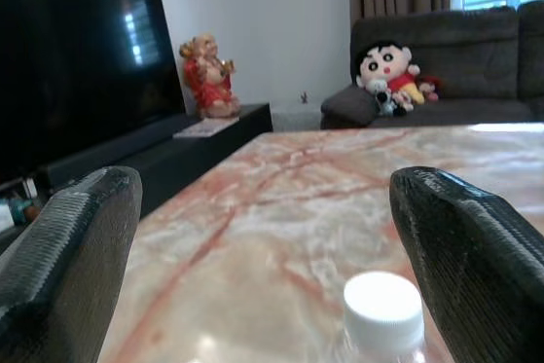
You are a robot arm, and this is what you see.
Prompt: Distance of the plastic bottle seen at (380, 350) relative to the white cap seen at (384, 322)? In inches, please. Number only.
Response: 0.5

Prompt: Is the white cap seen at (384, 322) more than 0.7 in in width?
Response: yes

Prompt: Checking: how far is the plastic bottle seen at (380, 350) from my camera right now? In inches, please. Number only.
Response: 5.8

